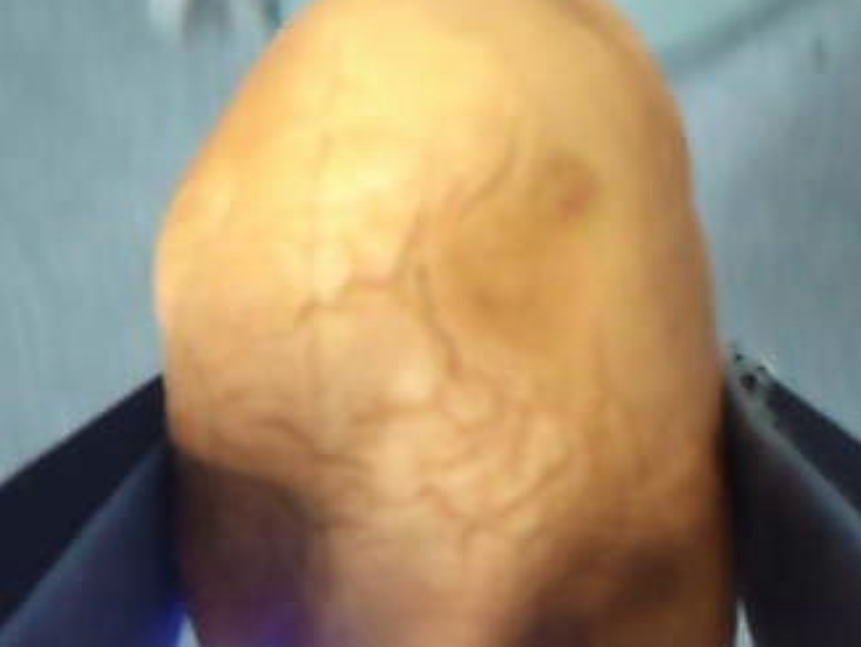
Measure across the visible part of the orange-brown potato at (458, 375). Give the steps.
Actual size ~ 5.0 cm
Endpoints: (169, 402), (716, 352)
Size in the image = sqrt((716 - 169)**2 + (402 - 352)**2) = 549 px
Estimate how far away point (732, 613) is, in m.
0.113
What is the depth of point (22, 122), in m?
0.355
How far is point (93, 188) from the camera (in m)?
0.351
